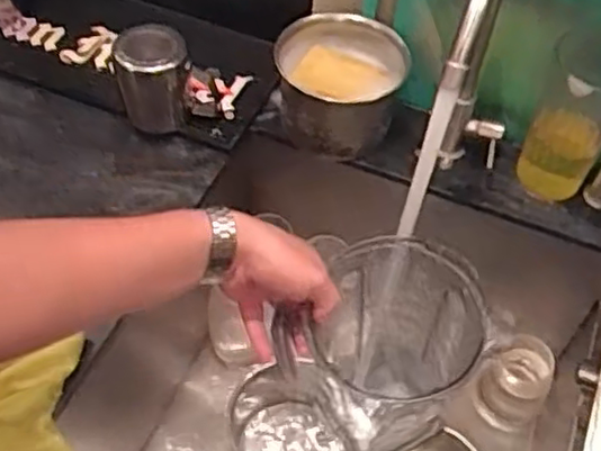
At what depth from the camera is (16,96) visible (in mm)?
858

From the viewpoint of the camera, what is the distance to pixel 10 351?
50.5 centimetres

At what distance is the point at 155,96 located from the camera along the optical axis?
0.82 m

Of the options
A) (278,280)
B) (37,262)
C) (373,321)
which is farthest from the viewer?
(373,321)

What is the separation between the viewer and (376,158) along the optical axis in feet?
2.77

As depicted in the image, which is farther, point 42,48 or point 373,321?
point 42,48

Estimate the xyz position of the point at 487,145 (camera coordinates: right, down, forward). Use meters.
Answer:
(0.202, -0.086, 0.822)

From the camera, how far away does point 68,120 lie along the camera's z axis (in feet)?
2.76

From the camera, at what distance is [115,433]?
3.124 ft

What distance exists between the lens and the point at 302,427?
3.182 feet

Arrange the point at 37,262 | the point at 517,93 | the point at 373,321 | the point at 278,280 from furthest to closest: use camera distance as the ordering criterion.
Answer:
the point at 517,93 > the point at 373,321 > the point at 278,280 > the point at 37,262

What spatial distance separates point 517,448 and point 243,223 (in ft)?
1.89

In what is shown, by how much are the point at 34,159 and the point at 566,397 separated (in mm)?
694

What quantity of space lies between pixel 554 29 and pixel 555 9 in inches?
1.06

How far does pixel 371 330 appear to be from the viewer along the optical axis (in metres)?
0.78

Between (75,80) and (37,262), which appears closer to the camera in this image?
(37,262)

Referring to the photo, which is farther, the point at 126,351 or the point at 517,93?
the point at 126,351

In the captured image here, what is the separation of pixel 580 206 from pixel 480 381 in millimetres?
288

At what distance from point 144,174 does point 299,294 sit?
0.26 meters

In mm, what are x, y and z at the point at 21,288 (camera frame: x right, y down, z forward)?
(-179, 41, 494)

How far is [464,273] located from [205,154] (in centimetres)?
31.5

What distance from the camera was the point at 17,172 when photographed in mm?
778

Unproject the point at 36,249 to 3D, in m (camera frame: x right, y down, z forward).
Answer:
(-0.171, 0.015, 0.500)
